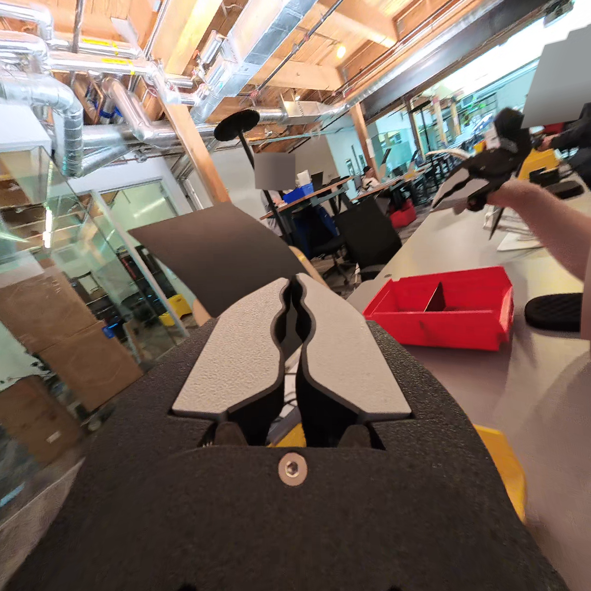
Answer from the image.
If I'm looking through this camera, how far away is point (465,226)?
137 cm.
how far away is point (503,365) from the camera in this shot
47 cm.
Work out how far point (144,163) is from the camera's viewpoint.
373 cm.
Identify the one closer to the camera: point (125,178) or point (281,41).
Point (281,41).
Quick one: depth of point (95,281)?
451 cm.
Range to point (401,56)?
471 cm.
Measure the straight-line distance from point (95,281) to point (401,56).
708 cm.
